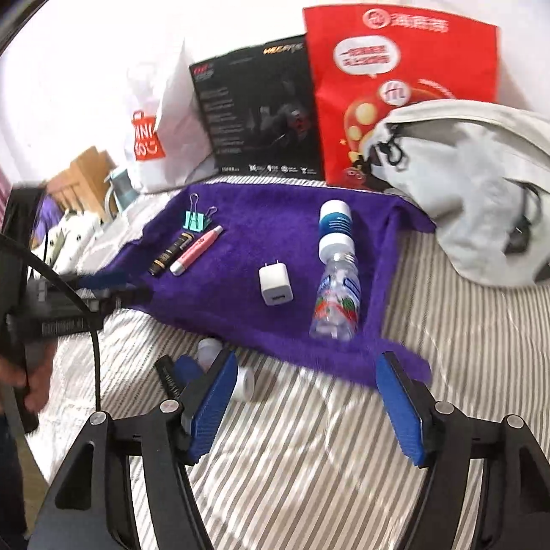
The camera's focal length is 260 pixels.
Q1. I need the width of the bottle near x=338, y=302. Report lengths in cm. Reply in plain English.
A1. 3.6 centimeters, roughly.

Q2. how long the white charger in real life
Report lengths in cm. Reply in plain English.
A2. It's about 3.9 centimeters long.

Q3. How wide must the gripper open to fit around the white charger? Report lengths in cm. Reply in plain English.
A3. Looks like 2.7 centimeters.

